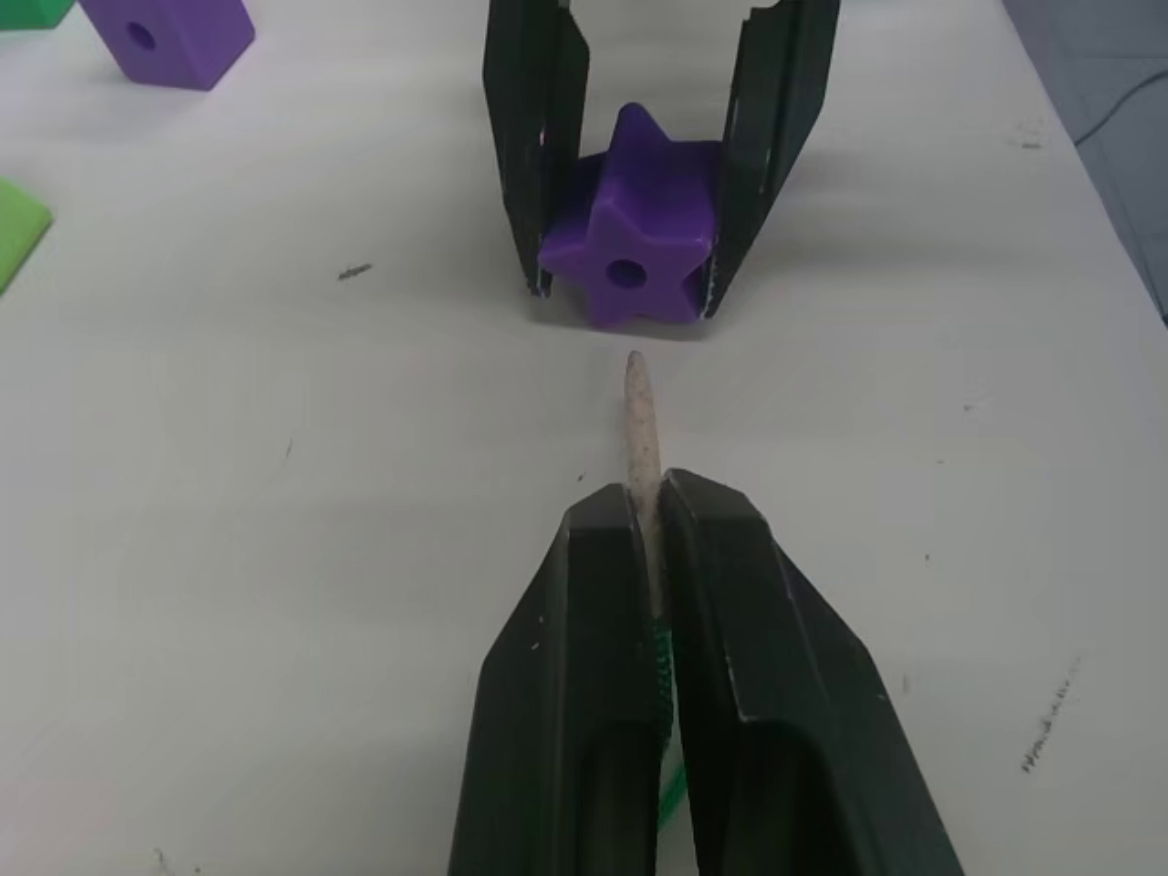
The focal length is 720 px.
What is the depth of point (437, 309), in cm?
15.2
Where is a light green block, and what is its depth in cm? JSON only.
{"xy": [26, 219], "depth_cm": 17.3}
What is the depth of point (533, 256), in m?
0.137
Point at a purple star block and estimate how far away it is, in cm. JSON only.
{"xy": [630, 238], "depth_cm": 12.5}
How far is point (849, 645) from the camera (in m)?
0.067
